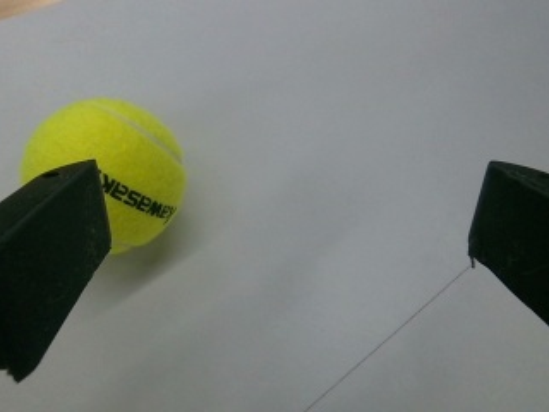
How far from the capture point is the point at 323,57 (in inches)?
10.08

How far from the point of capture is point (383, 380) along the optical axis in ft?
0.544

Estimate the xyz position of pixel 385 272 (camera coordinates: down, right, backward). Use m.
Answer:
(0.033, 0.056, -0.190)

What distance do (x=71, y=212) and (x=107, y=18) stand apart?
0.751 feet

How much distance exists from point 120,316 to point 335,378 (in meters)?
0.098

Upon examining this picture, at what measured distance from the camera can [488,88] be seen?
26.2cm

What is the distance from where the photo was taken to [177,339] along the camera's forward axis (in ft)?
0.532

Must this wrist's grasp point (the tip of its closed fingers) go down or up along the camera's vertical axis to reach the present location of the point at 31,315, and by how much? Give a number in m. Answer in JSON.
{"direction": "down", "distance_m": 0.024}

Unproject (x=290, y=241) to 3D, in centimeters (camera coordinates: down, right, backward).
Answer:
(1.8, 0.8, -19.1)

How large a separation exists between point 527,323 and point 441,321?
45 mm

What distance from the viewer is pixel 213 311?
0.556ft

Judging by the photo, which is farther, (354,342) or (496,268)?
(354,342)

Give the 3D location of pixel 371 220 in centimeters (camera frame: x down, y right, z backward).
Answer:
(0.8, 5.2, -20.2)

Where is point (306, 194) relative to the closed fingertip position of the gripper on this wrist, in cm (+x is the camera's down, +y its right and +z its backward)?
(-0.1, 1.5, -9.6)

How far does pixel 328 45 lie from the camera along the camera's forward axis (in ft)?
0.860

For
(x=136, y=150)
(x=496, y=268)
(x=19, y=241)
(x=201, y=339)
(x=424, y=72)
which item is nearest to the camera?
(x=19, y=241)

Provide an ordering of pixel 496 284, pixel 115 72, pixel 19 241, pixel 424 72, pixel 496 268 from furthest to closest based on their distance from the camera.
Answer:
pixel 424 72
pixel 115 72
pixel 496 284
pixel 496 268
pixel 19 241

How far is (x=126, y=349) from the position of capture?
15.7cm

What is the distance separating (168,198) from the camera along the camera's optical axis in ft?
0.498

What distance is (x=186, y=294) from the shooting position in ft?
0.562

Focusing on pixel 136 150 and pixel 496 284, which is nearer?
pixel 136 150

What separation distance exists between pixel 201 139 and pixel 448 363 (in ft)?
0.555

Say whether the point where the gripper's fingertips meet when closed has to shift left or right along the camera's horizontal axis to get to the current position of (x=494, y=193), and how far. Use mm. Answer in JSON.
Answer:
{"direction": "right", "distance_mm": 47}

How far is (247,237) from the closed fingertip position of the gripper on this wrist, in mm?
85

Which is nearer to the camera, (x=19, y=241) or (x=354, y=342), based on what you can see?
(x=19, y=241)

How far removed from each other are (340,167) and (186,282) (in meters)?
0.107

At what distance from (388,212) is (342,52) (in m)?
0.124
